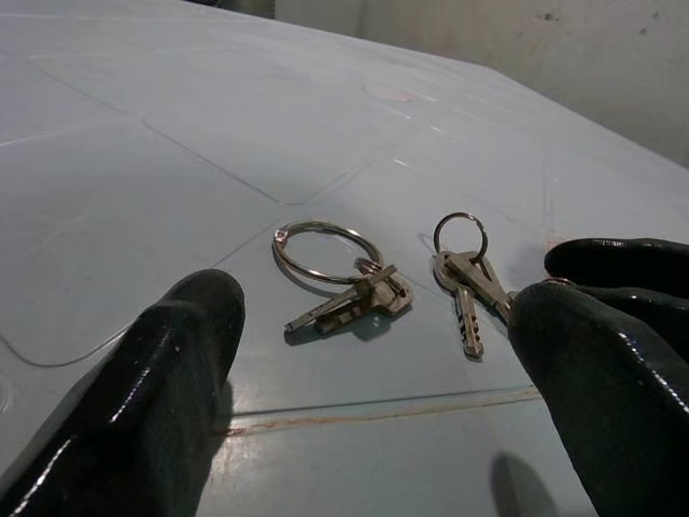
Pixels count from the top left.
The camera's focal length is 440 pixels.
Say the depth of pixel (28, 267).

Maybe 4.9 in.

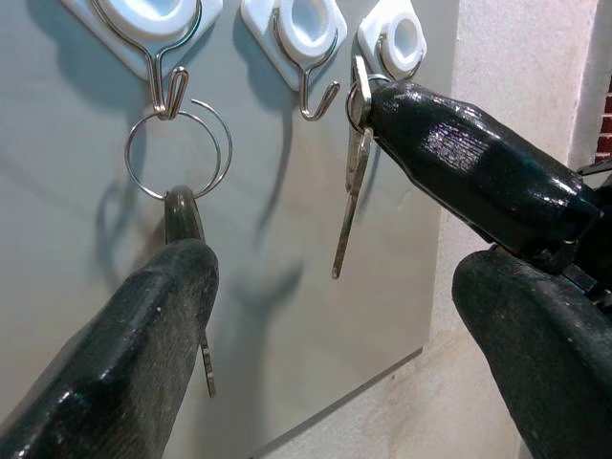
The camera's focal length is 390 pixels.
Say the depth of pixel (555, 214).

Maybe 4.1 in.

